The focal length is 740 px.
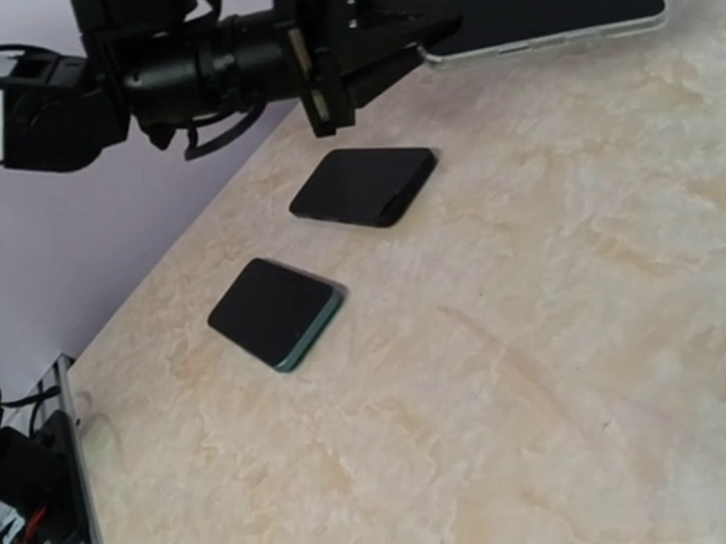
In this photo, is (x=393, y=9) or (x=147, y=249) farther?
(x=147, y=249)

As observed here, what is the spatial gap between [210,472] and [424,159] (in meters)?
0.269

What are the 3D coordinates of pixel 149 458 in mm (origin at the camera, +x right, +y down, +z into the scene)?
(-167, 146, 555)

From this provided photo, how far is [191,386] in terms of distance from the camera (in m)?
0.578

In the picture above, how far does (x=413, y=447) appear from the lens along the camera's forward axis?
1.274 feet

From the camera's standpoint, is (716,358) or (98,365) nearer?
(716,358)

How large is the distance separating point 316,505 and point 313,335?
5.09 inches

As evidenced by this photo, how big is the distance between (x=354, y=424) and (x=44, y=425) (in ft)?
1.403

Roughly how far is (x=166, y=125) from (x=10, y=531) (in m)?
0.437

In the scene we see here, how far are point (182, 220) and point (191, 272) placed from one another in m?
0.128

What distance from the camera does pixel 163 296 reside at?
720 millimetres

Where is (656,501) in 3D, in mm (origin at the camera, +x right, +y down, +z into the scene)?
(120, 93, 283)

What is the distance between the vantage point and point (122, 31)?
414mm

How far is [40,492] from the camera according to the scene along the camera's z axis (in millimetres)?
594

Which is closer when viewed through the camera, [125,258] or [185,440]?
[185,440]

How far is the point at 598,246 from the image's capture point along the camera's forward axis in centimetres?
38.8

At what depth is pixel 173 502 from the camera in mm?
500

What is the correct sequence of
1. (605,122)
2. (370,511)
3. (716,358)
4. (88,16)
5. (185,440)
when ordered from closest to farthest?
(716,358) → (370,511) → (88,16) → (605,122) → (185,440)

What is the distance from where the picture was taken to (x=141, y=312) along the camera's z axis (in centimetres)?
73.5

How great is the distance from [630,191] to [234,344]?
32.1 cm

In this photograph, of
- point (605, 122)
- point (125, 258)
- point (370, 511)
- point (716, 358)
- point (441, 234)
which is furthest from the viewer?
point (125, 258)

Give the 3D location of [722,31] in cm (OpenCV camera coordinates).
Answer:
(22.2, -14.8, 42.1)

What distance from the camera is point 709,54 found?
41.7cm
